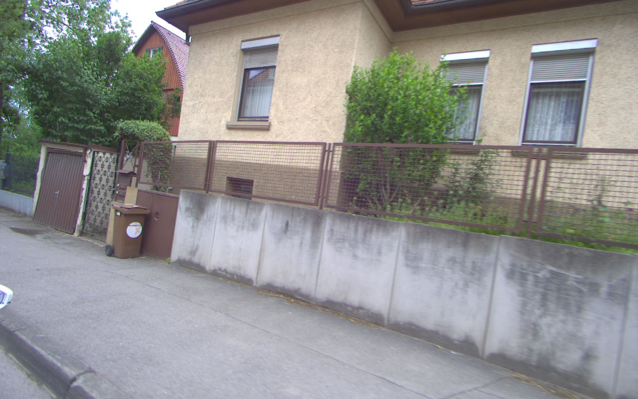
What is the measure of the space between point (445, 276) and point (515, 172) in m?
3.16

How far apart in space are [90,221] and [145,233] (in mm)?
2613

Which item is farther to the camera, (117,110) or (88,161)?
(117,110)

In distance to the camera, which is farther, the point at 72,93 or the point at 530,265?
the point at 72,93

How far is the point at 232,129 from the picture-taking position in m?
7.03

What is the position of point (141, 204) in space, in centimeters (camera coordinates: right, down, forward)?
(-345, -7, 633)

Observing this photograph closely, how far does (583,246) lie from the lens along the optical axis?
9.93 feet

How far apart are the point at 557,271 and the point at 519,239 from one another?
452mm

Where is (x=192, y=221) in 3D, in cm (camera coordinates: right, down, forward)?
(-215, 21, 553)

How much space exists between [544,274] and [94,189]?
8800mm

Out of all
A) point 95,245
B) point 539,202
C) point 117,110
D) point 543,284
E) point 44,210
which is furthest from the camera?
point 117,110

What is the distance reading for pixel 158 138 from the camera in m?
6.91

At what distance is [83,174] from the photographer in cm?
765

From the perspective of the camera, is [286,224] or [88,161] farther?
[88,161]

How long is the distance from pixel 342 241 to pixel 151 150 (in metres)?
5.02

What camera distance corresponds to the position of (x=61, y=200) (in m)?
8.05

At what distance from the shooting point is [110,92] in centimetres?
984

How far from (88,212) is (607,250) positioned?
9253 mm

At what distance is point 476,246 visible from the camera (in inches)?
133

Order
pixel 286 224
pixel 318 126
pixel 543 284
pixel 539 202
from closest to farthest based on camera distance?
pixel 543 284 < pixel 539 202 < pixel 286 224 < pixel 318 126

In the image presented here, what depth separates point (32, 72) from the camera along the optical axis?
320 inches

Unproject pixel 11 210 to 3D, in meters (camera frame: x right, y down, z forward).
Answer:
(-9.01, 0.06, 9.56)

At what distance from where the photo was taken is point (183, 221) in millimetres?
5642
